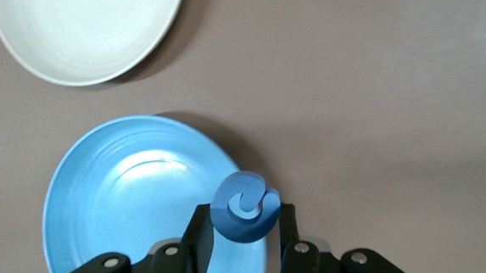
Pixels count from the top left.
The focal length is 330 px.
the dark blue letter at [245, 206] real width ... 31 mm
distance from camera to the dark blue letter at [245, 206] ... 152 mm
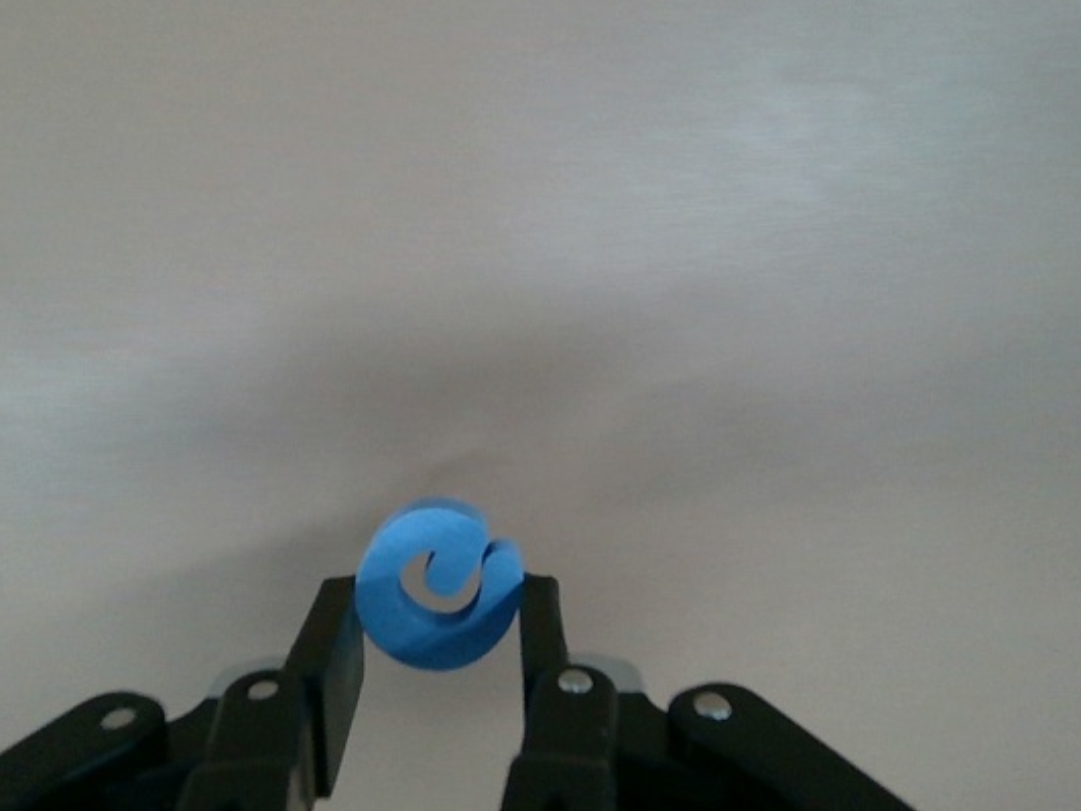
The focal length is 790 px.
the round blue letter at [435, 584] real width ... 31 mm
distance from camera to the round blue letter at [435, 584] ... 152 mm
